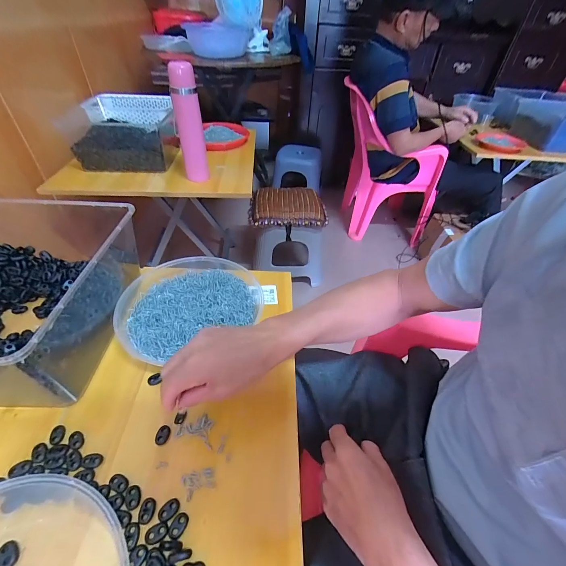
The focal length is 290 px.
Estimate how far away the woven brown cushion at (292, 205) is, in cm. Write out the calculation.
Edge pixels: (248, 211), (326, 211)
Real size ≈ 30.9 cm
Size in pixels = 326 - 248 = 78 px
Depth = focal length · real size / size in pixels = 290 · 30.9 / 78 = 114.9 cm
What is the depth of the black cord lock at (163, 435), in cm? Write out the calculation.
Edge pixels: (166, 425), (159, 445)
Real size ≈ 2.7 cm
Size in pixels = √((166 - 159)² + (445 - 425)²) = 21 px
Depth = focal length · real size / size in pixels = 290 · 2.7 / 21 = 37.3 cm
